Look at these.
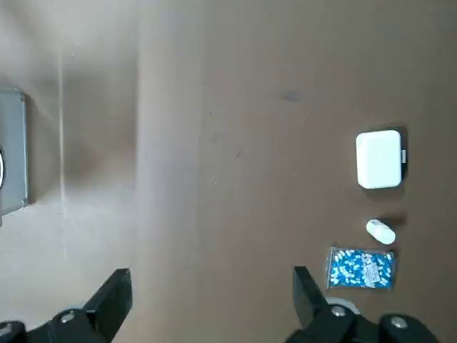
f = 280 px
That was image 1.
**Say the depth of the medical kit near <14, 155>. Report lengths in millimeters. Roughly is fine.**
The camera is separated from the medical kit near <14, 155> by 545mm.

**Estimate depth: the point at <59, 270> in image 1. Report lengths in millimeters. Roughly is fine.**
The depth of the point at <59, 270> in image 1 is 621mm.

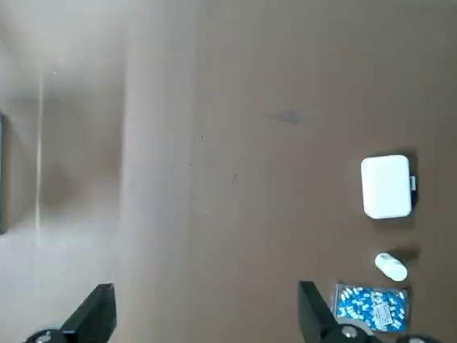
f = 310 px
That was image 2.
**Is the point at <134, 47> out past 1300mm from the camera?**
No

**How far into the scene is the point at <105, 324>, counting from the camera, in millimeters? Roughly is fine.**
The photo places the point at <105, 324> at a depth of 128mm.

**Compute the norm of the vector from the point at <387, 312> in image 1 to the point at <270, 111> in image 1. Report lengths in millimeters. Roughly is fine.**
The real-world distance between the point at <387, 312> in image 1 and the point at <270, 111> in image 1 is approximately 502mm.

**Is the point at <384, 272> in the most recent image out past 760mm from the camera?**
No

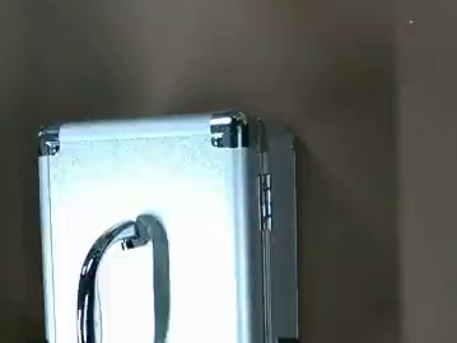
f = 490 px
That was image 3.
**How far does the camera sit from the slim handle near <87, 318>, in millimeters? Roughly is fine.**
From where the picture was taken, the slim handle near <87, 318> is about 275mm away.

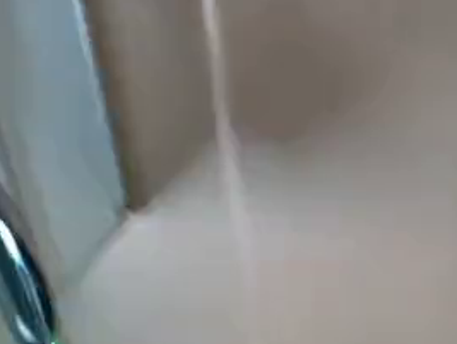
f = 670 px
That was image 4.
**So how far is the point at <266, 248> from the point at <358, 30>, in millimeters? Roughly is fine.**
A straight line from the point at <266, 248> to the point at <358, 30> would be 151mm long.

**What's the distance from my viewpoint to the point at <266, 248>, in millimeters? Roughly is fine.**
The camera is separated from the point at <266, 248> by 395mm.

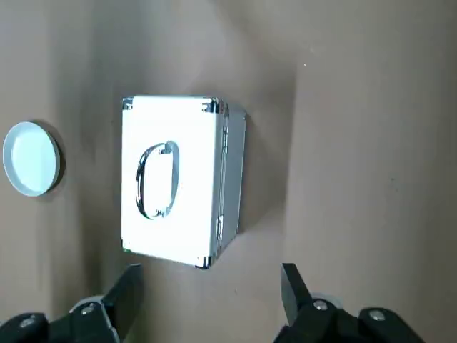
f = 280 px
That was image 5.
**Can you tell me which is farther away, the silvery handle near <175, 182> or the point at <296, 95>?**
Seen from the camera, of the silvery handle near <175, 182> and the point at <296, 95> the further one is the point at <296, 95>.

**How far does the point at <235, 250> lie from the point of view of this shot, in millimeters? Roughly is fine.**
The photo places the point at <235, 250> at a depth of 547mm.

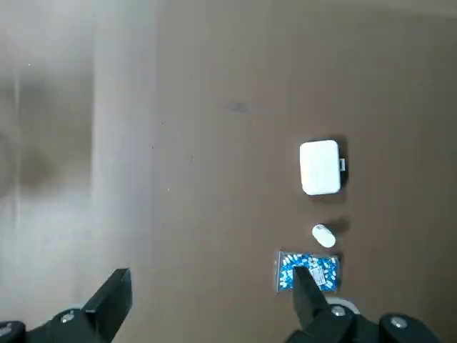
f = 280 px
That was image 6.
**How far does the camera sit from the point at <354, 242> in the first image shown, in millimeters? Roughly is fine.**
The point at <354, 242> in the first image shown lies at roughly 578mm from the camera.

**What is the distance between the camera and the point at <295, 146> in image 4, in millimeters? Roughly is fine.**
From the lens, the point at <295, 146> in image 4 is about 347mm away.

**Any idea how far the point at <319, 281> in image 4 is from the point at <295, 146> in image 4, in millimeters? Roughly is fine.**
The distance of the point at <319, 281> in image 4 from the point at <295, 146> in image 4 is about 91mm.

